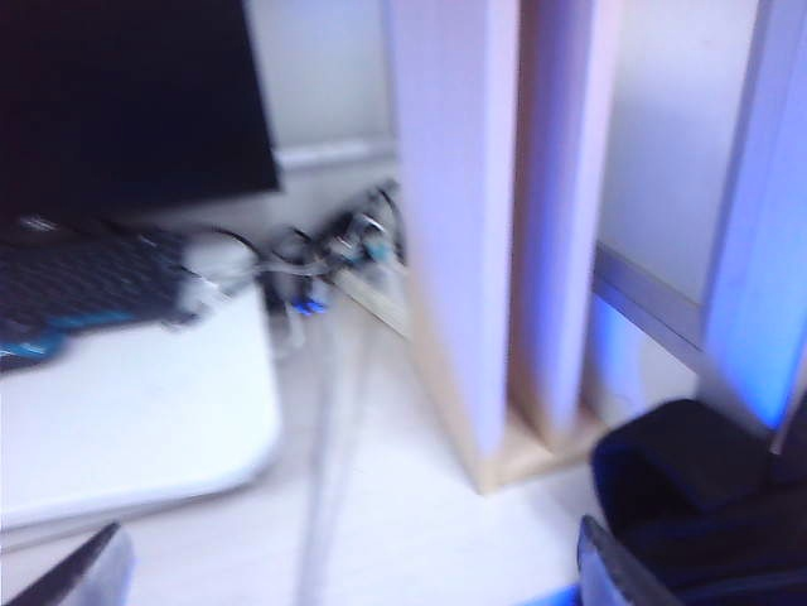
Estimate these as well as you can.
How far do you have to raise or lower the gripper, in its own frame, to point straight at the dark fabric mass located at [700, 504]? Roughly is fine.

17 cm down

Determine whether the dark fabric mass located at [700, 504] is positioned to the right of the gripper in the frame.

yes

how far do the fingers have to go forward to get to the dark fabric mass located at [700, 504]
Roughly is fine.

15 cm

